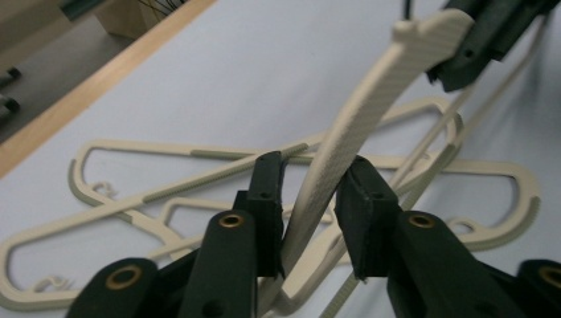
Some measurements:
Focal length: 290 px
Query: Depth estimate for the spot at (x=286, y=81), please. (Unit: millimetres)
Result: 322 millimetres
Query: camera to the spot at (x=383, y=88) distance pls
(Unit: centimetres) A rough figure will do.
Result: 8 centimetres
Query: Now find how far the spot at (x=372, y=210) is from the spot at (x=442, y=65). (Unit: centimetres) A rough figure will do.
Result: 8 centimetres
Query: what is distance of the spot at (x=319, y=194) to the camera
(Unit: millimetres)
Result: 86 millimetres
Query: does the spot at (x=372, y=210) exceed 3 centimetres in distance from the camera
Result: yes
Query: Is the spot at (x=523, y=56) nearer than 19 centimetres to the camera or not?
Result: no
